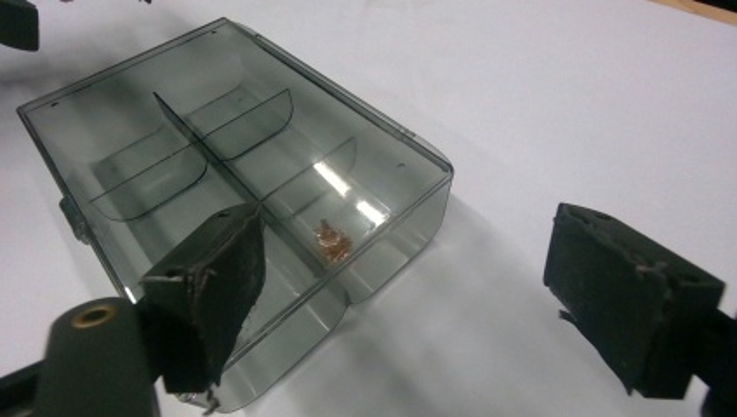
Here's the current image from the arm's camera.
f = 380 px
what depth is the spot at (278, 344) at
(A) 0.06 metres
(B) 0.13 metres
Answer:
(B) 0.13 metres
How far away from the viewer does the spot at (661, 186) sit?
(A) 0.36 metres
(B) 0.20 metres
Answer:
(B) 0.20 metres
Is it more than 0.1 metres from the camera to the spot at (711, 322)?
(A) Yes
(B) No
Answer:
(B) No
Let me know how far beyond the spot at (365, 117) the spot at (668, 148) sits along the viewing direction.
(A) 0.04 metres
(B) 0.02 metres
Answer:
(A) 0.04 metres
How far is the spot at (59, 221) to the spot at (717, 329)?
(A) 0.17 metres
(B) 0.27 metres
Answer:
(B) 0.27 metres
Quick one: the spot at (717, 329) or the spot at (59, 221), which is farther out from the camera?
(A) the spot at (59, 221)
(B) the spot at (717, 329)
Answer:
(A) the spot at (59, 221)
